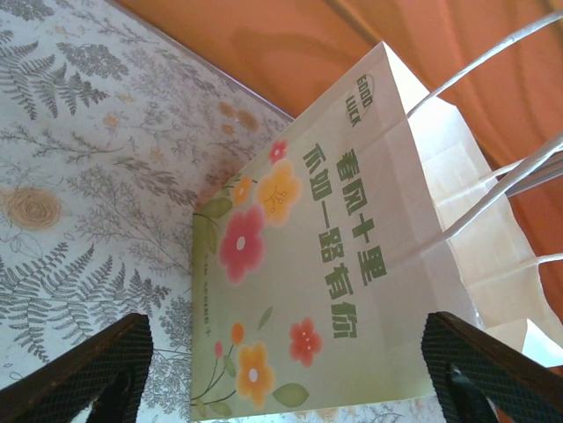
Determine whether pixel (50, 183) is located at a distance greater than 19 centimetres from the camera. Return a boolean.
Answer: true
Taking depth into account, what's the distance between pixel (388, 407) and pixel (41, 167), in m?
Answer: 0.500 metres
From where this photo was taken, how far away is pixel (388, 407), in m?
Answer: 0.464 metres
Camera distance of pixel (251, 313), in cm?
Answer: 26.2 centimetres
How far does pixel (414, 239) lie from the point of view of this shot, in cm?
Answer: 17.4 centimetres
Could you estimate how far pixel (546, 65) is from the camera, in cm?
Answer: 59.1 centimetres
